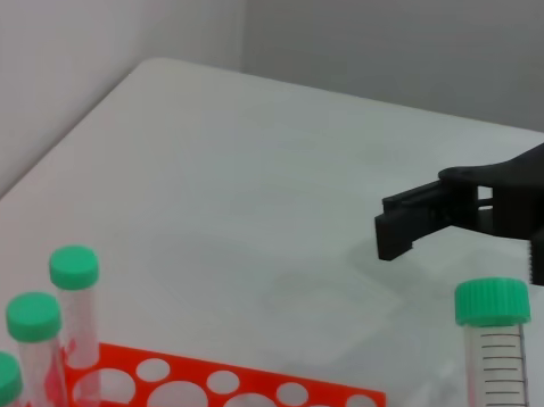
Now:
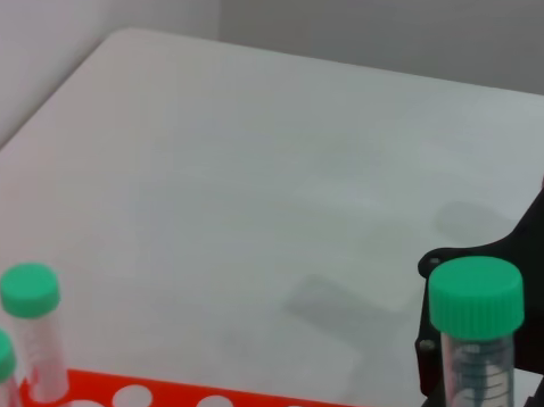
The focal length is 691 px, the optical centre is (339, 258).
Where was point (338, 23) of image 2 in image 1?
[351, 61]
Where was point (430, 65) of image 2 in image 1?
[437, 103]
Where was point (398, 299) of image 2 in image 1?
[392, 307]
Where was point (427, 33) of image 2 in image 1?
[434, 73]
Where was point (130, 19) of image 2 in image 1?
[159, 51]
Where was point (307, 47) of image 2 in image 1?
[322, 82]
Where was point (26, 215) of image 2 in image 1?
[60, 219]
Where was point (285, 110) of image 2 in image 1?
[297, 137]
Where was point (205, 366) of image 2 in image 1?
[215, 356]
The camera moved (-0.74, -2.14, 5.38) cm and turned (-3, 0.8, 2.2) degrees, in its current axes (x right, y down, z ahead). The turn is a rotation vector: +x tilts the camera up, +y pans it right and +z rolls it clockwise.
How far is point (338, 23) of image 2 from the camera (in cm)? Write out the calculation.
Match in image 1: (351, 61)
Lens distortion: small
Without the rotation = (351, 61) rotated by (3, -0.8, -2.2) degrees = (333, 21)
Shift in x = 333 - 338 = -5 px, too small to triangulate
Depth by eye ≈ 109.2 cm
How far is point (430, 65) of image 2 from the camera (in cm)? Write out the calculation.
Match in image 1: (437, 103)
Lens distortion: small
Without the rotation = (437, 103) rotated by (3, -0.8, -2.2) degrees = (422, 61)
Shift in x = 422 - 430 = -8 px, too small to triangulate
Depth by eye ≈ 111.5 cm
